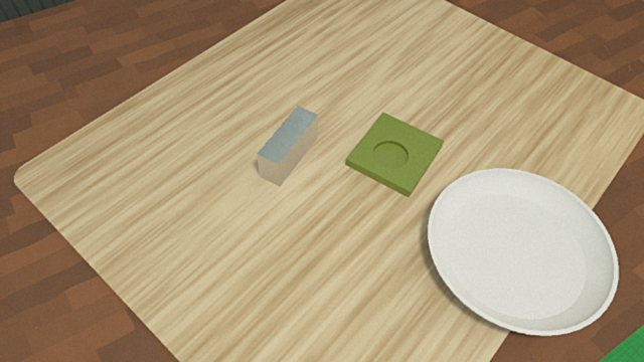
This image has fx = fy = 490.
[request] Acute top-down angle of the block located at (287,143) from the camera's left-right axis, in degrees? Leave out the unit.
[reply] 60
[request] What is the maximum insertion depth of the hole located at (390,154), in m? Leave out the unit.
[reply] 0.004
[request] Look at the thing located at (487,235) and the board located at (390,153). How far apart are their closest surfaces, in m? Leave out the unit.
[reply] 0.026
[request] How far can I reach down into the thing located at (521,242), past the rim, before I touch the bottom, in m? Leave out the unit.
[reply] 0.015
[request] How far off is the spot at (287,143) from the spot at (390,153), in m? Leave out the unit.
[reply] 0.100
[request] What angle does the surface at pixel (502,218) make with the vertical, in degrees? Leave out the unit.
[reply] 90
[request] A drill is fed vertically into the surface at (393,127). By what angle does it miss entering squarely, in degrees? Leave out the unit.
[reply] 0
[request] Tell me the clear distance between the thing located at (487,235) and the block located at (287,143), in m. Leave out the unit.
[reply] 0.128
